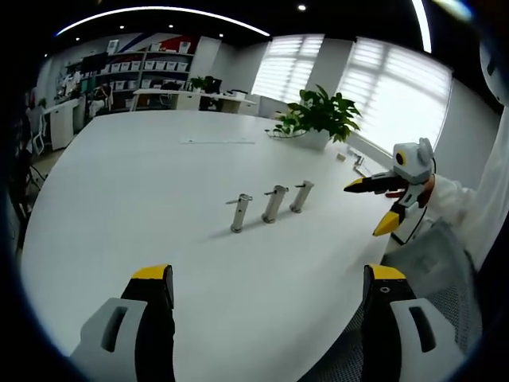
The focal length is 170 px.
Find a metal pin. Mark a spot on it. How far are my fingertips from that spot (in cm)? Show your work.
Where the fingertips would meet: at (269, 273), depth ≈ 11.6 cm
Metal pin: at (296, 207), depth ≈ 33.3 cm
Ahead = object depth - fingertip depth = 33.3 - 11.6 = 21.7 cm
Right of the fingertips ≈ 5.9 cm
Down from the fingertips ≈ -3.3 cm
Total distance = sqrt(ahead^2 + right^2 + down^2) = sqrt(21.7^2 + 5.9^2 + (-3.3)^2) = 22.7 cm
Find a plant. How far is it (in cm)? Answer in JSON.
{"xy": [322, 111], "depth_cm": 74.9}
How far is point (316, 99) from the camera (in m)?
0.777
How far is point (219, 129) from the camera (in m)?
0.681
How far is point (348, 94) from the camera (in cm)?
203.4
